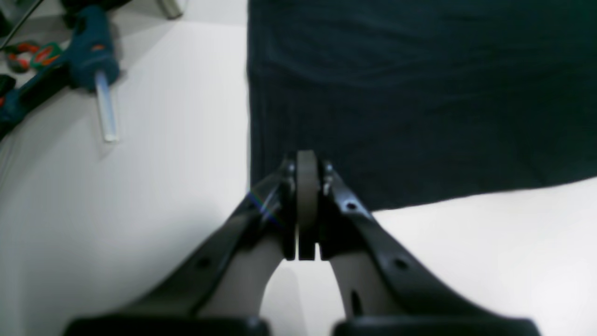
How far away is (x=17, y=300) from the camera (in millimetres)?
219

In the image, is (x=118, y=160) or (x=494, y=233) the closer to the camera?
(x=494, y=233)

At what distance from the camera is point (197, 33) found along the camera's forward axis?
32.2 cm

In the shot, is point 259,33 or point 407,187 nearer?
point 407,187

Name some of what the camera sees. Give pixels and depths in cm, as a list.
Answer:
- T-shirt (419, 94): 24.2 cm
- glue gun (89, 46): 27.5 cm

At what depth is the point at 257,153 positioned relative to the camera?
0.794 ft

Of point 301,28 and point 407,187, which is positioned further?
point 301,28

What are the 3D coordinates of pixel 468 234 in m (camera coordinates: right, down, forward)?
(0.124, 0.048, 0.189)

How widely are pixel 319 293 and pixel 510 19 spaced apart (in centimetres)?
33.9

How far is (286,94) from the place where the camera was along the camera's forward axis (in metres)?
0.27

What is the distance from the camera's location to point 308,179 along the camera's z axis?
10.1cm

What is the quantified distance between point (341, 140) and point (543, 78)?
7.79 inches

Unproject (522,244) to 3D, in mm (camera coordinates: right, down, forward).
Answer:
(156, 52, 178)

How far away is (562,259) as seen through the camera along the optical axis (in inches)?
6.66

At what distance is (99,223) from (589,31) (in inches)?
20.46

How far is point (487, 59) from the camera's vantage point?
24.9cm

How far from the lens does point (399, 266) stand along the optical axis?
0.203 ft

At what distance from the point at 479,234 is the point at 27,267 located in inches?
15.52
